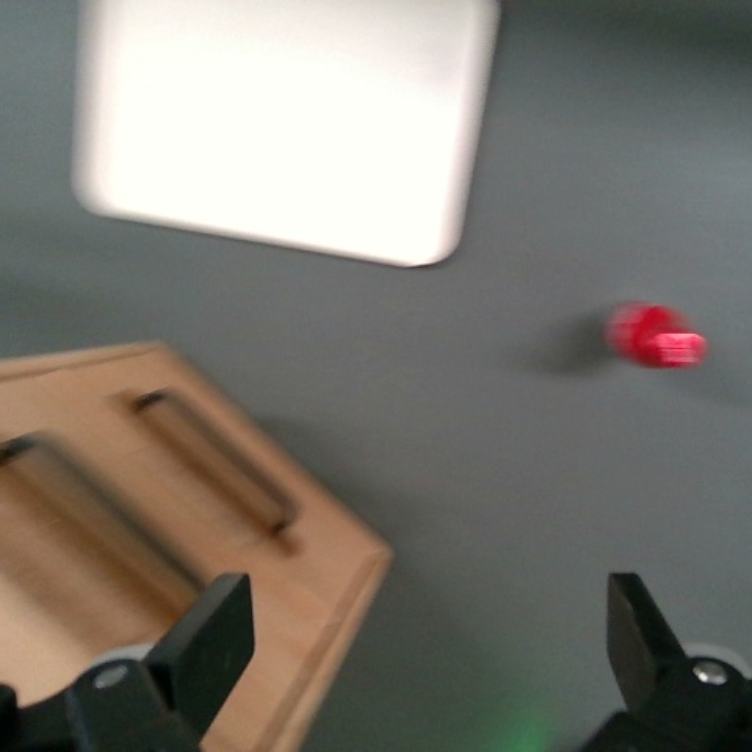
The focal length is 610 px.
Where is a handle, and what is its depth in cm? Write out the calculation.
Location: (169, 415)
Opposite edges: (146, 394), (286, 524)
Apparent span = √((286 − 146)² + (524 − 394)²) = 191 px
Real span ≈ 17.4 cm
Depth = focal length × real span ÷ apparent span = 610 × 17.4 ÷ 191 = 55.6 cm
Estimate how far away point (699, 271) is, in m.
0.585
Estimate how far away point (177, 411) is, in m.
0.554
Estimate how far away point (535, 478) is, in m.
0.631
